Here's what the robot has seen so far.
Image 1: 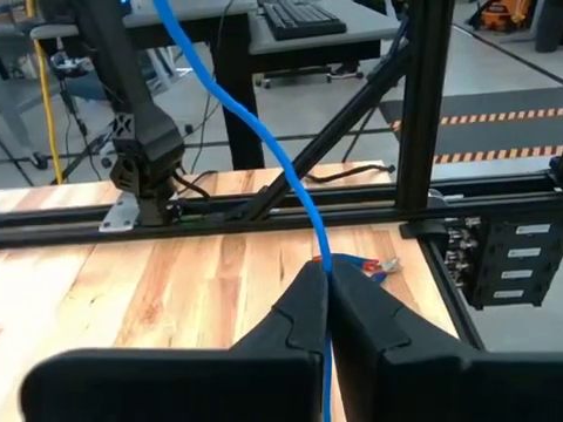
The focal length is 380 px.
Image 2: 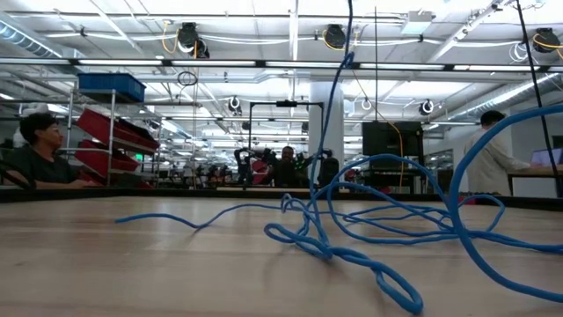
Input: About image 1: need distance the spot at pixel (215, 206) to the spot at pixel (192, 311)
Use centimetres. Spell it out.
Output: eighteen centimetres
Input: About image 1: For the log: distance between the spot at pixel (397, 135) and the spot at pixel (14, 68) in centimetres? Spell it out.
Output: two hundred eighty-eight centimetres
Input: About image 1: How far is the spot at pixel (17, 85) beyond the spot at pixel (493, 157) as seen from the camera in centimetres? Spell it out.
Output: seventy-six centimetres
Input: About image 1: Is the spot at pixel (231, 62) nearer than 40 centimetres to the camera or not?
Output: nope
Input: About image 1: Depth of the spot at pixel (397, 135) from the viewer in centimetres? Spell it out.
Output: two hundred forty-one centimetres
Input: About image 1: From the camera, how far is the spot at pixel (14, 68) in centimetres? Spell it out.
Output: two hundred ninety-one centimetres
